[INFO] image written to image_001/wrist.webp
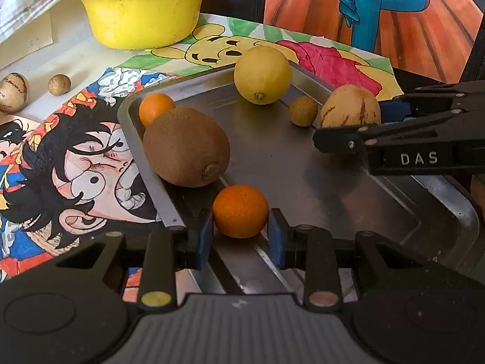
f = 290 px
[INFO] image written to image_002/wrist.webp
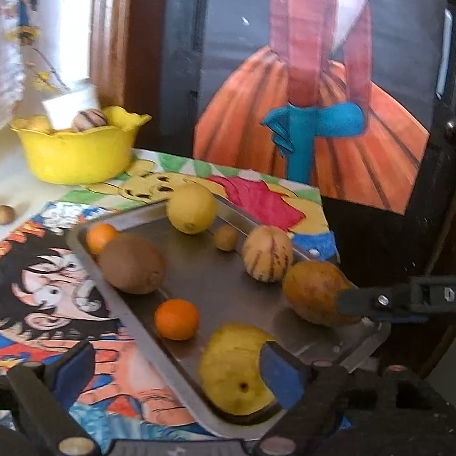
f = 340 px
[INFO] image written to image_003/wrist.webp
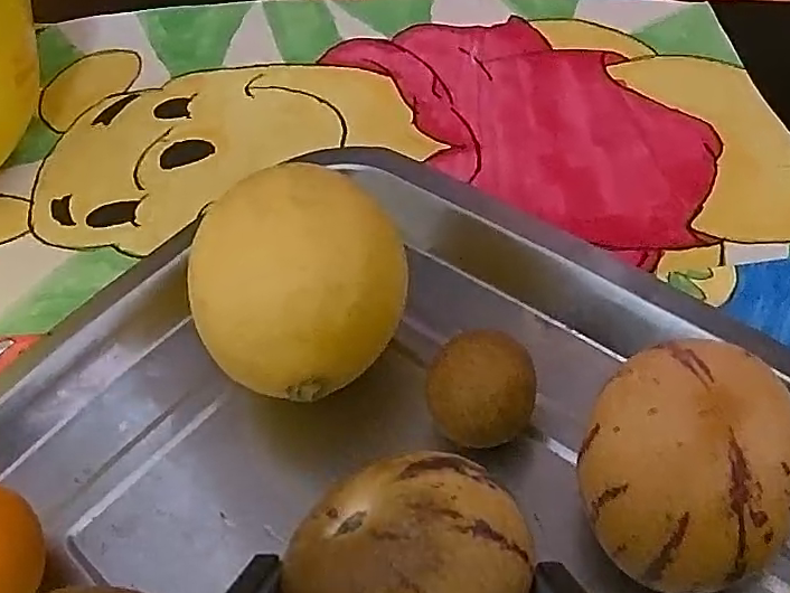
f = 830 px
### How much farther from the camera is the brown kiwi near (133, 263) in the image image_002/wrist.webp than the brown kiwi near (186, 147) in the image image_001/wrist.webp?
0.108 m.

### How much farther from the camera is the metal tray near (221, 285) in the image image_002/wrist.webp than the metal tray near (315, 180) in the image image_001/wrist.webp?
0.113 m.

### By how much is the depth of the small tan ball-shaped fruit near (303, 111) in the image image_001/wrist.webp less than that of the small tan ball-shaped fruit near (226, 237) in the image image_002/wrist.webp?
0.115 m.

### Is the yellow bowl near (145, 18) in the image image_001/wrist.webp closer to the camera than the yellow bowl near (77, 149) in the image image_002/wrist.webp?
Yep.

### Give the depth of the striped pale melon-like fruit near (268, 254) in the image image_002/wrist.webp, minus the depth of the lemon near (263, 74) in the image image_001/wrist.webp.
0.052 m.

